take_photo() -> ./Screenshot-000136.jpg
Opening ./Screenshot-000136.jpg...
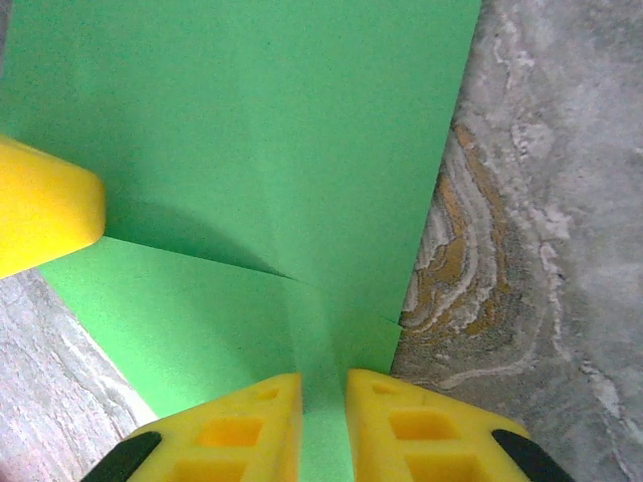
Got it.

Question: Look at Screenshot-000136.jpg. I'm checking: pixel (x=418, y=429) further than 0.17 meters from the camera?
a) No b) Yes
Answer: a)

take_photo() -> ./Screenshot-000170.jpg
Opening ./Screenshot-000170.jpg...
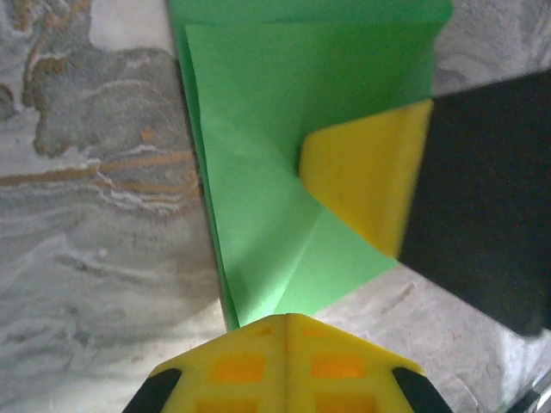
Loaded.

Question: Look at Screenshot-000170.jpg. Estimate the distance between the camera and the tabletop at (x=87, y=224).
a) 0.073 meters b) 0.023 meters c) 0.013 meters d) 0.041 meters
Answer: a)

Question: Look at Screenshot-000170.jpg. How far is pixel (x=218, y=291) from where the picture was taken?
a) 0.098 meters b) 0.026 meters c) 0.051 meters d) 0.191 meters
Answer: a)

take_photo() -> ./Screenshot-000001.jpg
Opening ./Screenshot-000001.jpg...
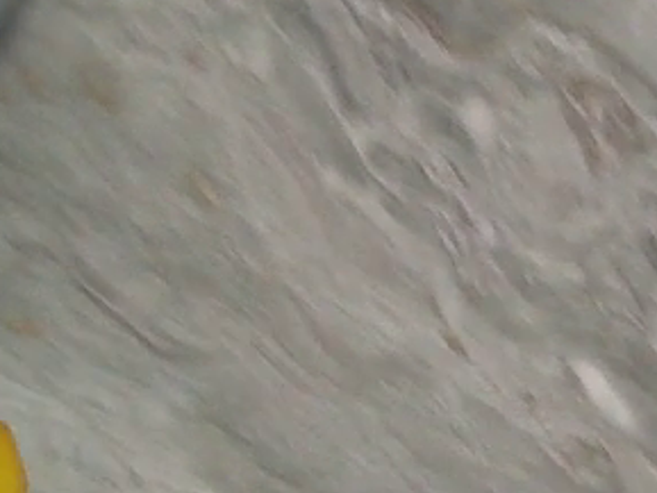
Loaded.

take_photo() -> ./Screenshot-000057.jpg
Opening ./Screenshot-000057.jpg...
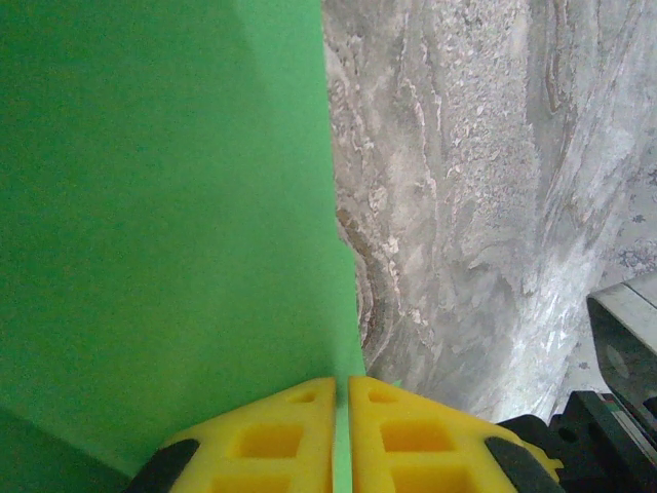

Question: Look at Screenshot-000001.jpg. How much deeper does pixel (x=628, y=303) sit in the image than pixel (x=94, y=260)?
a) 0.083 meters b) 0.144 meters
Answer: a)

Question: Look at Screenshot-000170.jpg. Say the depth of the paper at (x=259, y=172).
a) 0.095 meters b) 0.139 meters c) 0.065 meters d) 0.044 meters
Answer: a)

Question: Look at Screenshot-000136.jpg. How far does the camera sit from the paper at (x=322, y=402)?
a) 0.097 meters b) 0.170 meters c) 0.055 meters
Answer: a)

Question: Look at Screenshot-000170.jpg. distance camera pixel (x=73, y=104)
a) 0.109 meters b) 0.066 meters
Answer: b)

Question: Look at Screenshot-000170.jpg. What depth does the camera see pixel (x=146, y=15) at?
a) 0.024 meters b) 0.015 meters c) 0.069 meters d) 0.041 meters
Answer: c)

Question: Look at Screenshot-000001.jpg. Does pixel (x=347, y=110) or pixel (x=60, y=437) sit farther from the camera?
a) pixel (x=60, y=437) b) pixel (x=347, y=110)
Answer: b)

